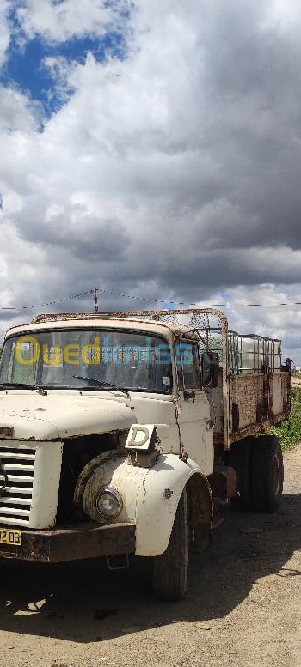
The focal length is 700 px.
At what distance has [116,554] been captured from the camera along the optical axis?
5392mm

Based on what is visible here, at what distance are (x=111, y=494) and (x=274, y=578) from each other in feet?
7.56

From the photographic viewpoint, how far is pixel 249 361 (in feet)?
33.0

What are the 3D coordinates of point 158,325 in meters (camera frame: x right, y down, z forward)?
(0.08, -0.07, 6.85)

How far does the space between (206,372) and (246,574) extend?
6.90 ft

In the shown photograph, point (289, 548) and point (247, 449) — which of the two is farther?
point (247, 449)

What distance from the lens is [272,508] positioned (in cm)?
1007

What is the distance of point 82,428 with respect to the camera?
5.53 meters

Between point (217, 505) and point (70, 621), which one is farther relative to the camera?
point (217, 505)

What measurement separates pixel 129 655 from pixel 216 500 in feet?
11.6

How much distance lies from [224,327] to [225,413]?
101cm

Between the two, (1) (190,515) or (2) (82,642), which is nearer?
(2) (82,642)

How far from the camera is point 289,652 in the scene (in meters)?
4.94

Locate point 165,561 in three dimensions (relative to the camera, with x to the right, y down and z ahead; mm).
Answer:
(125, 1899, 5740)

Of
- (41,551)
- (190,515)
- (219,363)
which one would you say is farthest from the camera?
(219,363)

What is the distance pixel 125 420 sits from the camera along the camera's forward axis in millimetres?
6019

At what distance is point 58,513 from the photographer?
5492mm

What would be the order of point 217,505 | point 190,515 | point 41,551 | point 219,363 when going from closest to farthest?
point 41,551, point 190,515, point 219,363, point 217,505

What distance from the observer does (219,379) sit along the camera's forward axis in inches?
318

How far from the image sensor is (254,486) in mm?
9932

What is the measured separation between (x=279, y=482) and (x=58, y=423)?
19.5 ft

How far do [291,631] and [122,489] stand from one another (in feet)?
5.56

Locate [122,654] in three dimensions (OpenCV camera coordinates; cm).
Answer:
(-20, 229, 490)
